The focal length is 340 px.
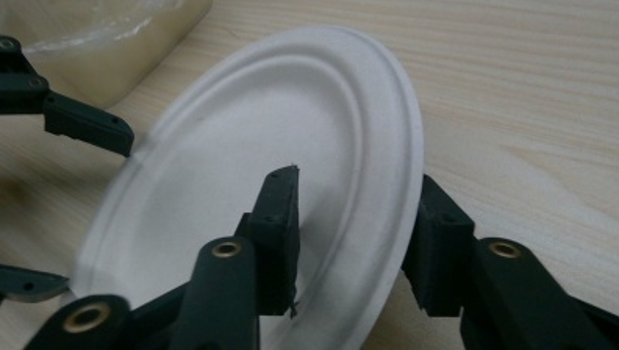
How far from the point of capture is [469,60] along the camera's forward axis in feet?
0.60

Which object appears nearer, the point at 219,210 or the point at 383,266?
the point at 383,266

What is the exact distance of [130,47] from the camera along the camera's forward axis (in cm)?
21.3

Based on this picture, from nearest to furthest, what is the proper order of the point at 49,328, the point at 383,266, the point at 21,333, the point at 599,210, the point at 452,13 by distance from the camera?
the point at 49,328, the point at 383,266, the point at 599,210, the point at 21,333, the point at 452,13

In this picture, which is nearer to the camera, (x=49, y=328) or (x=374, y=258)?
(x=49, y=328)

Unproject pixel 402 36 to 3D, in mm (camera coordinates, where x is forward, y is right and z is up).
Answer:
(204, 57, 84)

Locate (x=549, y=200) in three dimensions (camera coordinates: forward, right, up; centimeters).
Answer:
(13.3, 9.6, -1.0)

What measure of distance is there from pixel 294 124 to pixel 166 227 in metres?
0.08

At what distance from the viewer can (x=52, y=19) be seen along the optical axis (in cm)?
18.0

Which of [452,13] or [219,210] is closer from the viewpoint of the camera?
[219,210]

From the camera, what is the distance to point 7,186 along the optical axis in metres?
0.21

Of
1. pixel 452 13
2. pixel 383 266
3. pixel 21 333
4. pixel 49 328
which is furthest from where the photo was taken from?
pixel 452 13

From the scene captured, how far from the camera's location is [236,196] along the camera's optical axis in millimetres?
152

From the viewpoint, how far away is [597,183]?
0.13 m

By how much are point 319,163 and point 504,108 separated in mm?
100

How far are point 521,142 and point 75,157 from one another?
248 mm

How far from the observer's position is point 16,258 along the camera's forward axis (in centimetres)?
17.9

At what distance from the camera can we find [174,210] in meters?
0.17

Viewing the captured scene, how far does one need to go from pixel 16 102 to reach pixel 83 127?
1.06 inches

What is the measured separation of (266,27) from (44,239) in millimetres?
187

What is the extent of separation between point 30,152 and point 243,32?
0.535 ft

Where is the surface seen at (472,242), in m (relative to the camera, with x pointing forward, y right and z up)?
(0.070, 0.034, -0.014)

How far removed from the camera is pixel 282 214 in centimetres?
7.6
